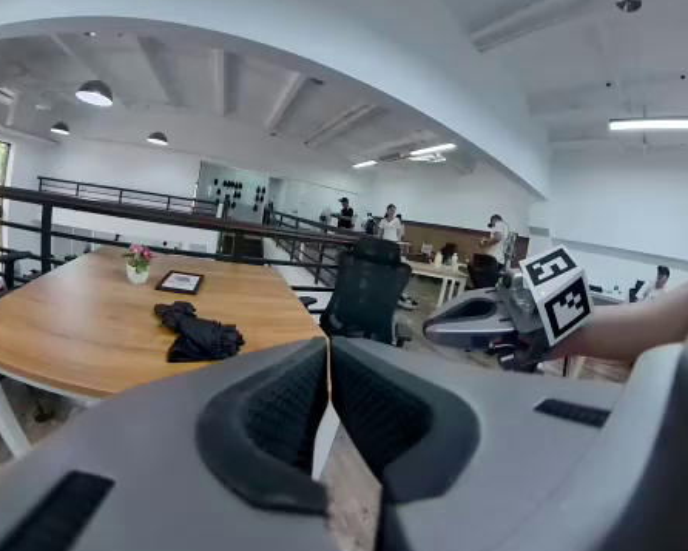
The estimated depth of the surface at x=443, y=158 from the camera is 14 feet.
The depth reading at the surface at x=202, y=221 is 4 feet.
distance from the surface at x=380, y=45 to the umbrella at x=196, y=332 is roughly 7 feet
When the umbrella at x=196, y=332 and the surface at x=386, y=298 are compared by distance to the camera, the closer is the umbrella at x=196, y=332.
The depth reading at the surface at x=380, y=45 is 4 feet.
